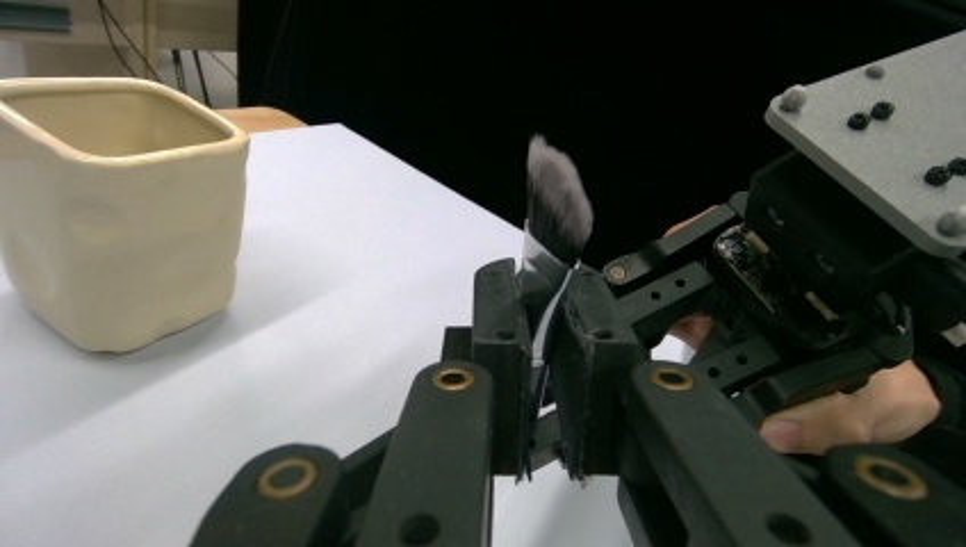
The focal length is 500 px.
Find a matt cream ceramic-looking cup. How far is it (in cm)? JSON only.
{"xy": [149, 274], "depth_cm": 22.1}
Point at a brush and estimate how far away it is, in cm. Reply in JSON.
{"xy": [545, 258], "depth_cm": 8.4}
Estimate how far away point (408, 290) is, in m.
0.366
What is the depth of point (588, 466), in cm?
8.4
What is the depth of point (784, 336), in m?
0.152
